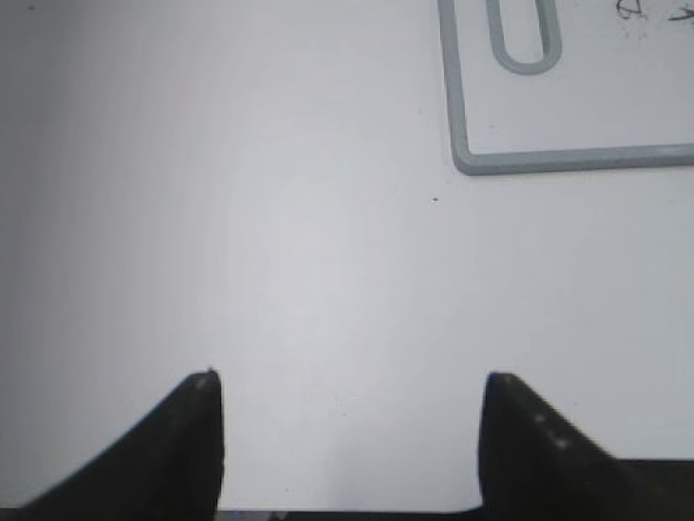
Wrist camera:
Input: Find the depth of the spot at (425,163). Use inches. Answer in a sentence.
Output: The spot at (425,163) lies at roughly 14.3in from the camera.
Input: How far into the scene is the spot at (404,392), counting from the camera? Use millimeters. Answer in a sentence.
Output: From the lens, the spot at (404,392) is about 325mm away.
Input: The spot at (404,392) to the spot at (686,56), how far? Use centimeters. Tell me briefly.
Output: Straight-line distance, the spot at (404,392) to the spot at (686,56): 25.2cm.
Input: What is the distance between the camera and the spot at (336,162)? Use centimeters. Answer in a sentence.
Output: Measured from the camera, the spot at (336,162) is 36.5cm away.
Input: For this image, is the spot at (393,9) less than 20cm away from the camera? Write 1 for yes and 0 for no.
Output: 0
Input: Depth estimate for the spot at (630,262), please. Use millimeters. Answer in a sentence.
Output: The spot at (630,262) lies at roughly 342mm from the camera.
